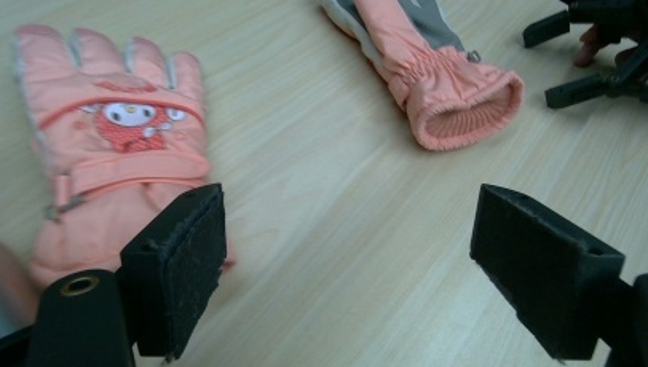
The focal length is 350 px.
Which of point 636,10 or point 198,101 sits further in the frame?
point 636,10

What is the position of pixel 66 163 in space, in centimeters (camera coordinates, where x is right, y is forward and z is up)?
(-13.5, 17.8, 1.0)

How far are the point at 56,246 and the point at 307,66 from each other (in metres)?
0.223

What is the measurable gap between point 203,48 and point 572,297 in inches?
11.98

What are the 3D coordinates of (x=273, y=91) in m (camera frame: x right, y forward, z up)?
(-0.041, 0.282, 0.075)

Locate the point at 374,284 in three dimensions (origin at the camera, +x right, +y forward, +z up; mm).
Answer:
(31, 218, -64)

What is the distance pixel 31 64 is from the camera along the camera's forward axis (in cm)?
20.2

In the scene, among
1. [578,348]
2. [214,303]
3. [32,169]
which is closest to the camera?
[578,348]

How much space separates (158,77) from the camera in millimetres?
235

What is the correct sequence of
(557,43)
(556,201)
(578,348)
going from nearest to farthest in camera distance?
(578,348), (556,201), (557,43)

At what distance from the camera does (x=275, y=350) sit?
191 mm

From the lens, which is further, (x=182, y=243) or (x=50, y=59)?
(x=50, y=59)

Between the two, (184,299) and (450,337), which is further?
(450,337)

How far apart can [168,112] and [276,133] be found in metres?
0.077

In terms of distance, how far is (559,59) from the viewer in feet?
1.212

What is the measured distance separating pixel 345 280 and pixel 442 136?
0.131 m

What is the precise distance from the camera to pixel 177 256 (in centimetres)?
6.8

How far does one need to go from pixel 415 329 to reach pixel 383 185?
0.322 ft

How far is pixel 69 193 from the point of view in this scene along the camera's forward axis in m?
0.169

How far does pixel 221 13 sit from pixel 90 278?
31.4cm

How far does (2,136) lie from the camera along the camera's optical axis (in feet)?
0.742

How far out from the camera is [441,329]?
21.1 cm

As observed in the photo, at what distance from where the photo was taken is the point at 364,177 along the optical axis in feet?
0.836
